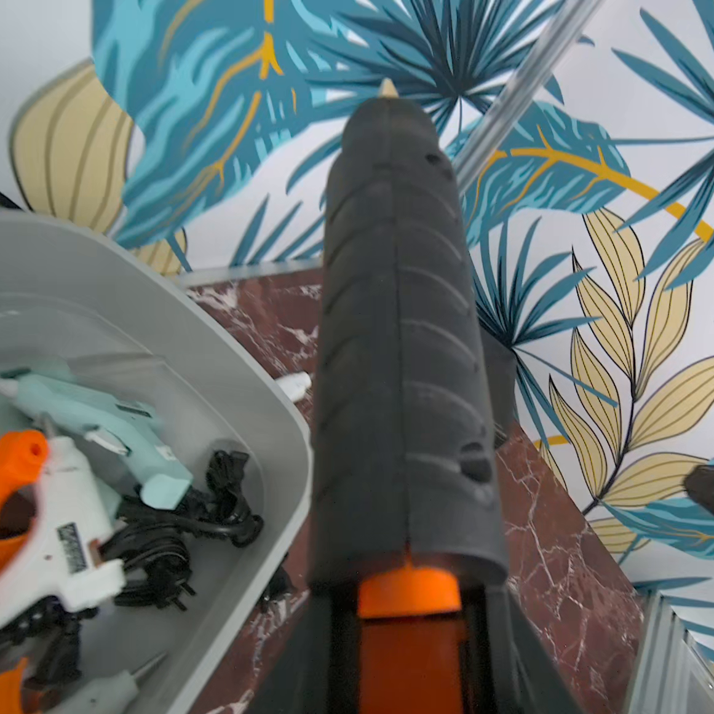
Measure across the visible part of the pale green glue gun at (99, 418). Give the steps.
Actual span ≈ 13.2 cm
Edges: (40, 374), (189, 486)
Span in pixels = √((189 − 40)² + (486 − 374)²) = 186 px
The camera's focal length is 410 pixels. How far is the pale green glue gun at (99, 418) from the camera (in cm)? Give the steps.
Distance from the camera = focal length × actual span ÷ span in pixels = 410 × 13.2 ÷ 186 = 29.1 cm
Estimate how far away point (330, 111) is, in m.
0.462
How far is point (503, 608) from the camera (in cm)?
7.1
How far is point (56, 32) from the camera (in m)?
0.270
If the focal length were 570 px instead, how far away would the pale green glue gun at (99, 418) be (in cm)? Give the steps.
Distance from the camera = focal length × actual span ÷ span in pixels = 570 × 13.2 ÷ 186 = 40.5 cm
